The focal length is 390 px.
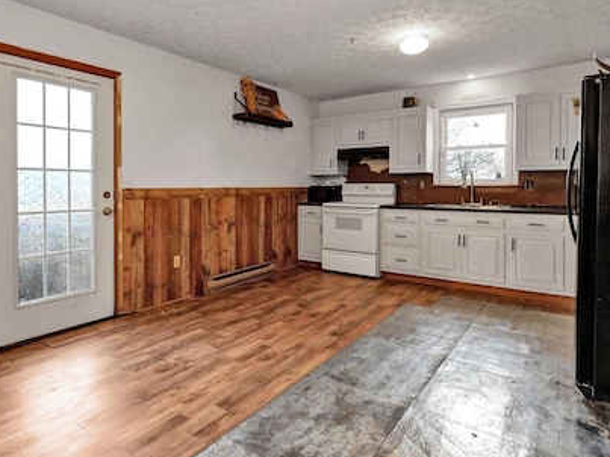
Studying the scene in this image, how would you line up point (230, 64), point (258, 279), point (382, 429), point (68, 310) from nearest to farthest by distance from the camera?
point (382, 429), point (68, 310), point (230, 64), point (258, 279)

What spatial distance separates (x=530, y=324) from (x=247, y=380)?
7.97ft

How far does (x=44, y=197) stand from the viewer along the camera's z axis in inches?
109

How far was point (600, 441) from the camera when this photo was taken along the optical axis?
1.95 meters

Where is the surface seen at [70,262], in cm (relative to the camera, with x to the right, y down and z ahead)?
(-186, 26, 296)

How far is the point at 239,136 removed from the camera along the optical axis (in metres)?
4.51

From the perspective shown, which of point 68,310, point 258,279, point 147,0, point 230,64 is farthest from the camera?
point 258,279

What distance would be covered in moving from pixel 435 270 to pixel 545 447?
9.24 ft

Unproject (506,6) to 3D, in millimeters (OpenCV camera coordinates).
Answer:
(1409, -1580, 2786)

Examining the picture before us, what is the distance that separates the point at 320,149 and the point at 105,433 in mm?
4500

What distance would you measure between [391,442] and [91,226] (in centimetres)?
265

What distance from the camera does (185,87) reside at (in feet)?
12.3

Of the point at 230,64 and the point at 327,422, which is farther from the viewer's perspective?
the point at 230,64

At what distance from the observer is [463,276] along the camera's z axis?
447 centimetres

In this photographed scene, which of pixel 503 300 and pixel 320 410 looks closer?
pixel 320 410

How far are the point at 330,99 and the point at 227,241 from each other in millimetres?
2749

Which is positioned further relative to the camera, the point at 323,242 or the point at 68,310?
the point at 323,242

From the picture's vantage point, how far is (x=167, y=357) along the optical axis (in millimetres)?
2573

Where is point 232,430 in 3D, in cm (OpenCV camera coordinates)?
(-35, 92, 186)

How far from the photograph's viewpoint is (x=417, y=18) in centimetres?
296

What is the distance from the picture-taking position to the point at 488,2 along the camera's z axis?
2703 mm

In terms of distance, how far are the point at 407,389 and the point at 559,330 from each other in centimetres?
172

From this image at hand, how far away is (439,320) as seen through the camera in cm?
347
